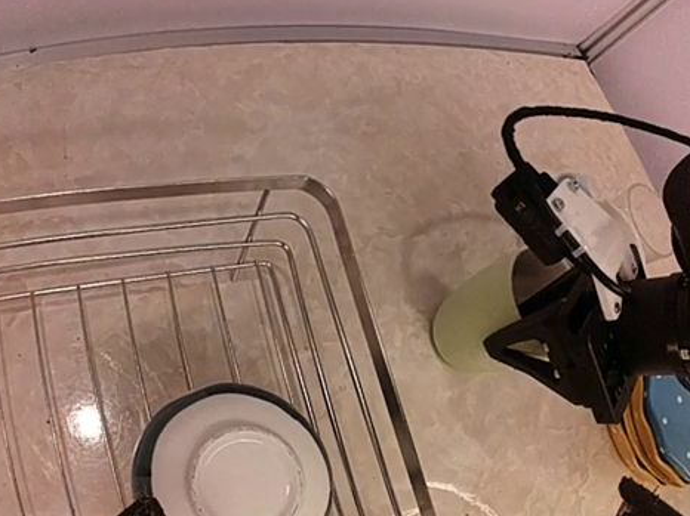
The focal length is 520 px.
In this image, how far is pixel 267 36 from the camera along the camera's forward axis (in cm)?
46.8

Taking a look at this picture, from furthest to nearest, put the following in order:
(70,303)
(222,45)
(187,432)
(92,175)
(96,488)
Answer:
1. (222,45)
2. (92,175)
3. (70,303)
4. (96,488)
5. (187,432)

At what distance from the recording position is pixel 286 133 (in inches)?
16.90

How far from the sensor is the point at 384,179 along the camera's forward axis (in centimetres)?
45.3

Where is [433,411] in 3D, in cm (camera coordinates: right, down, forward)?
(6.7, 11.9, 39.0)

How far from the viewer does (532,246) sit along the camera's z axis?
0.27 metres

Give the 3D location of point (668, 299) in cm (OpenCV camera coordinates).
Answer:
(16.7, 2.1, 23.4)

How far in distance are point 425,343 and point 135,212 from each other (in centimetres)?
24.3

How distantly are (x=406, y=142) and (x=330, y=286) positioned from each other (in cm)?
17.0

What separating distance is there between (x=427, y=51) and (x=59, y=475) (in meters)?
0.53

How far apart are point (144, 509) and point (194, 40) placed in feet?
1.42

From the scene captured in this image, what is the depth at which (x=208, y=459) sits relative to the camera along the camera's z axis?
0.750ft

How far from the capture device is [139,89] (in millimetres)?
388

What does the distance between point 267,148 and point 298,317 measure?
14.0 centimetres

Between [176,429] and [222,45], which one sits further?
[222,45]

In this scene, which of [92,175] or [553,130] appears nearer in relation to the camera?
[92,175]

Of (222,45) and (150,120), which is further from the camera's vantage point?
(222,45)

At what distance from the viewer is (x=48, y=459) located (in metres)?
0.27

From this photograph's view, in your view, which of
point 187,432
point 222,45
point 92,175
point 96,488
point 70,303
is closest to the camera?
point 187,432

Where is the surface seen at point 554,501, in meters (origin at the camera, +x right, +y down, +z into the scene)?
(0.182, 0.216, 0.401)

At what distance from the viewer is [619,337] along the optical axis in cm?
25.6

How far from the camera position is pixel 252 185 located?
27.6 centimetres

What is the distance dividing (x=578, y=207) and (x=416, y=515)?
0.810ft
